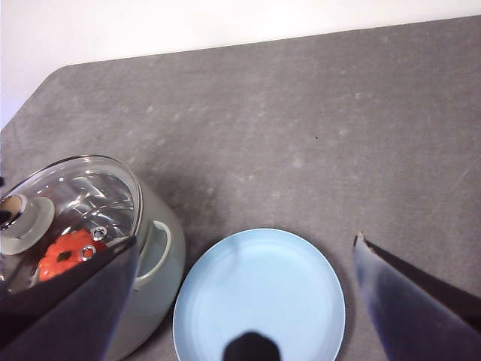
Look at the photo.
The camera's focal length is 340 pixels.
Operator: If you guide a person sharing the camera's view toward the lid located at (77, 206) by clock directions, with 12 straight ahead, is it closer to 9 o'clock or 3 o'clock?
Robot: 9 o'clock.
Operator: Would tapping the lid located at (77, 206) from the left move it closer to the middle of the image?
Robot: Yes.
